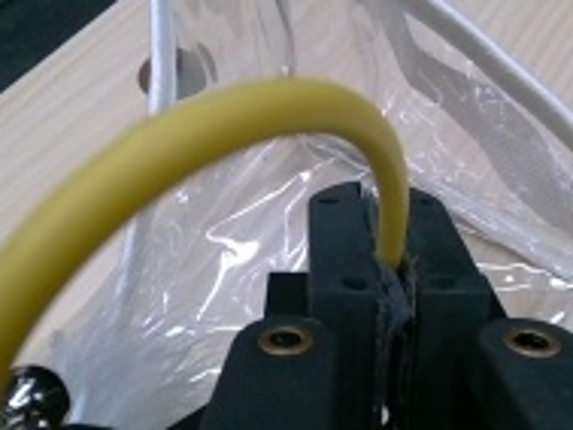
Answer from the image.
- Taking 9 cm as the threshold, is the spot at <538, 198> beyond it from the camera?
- yes
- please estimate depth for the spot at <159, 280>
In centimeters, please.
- 35.6 cm
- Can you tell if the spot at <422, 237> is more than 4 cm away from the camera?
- yes
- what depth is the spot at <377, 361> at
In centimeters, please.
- 8.5 cm
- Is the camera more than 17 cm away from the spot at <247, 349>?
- no
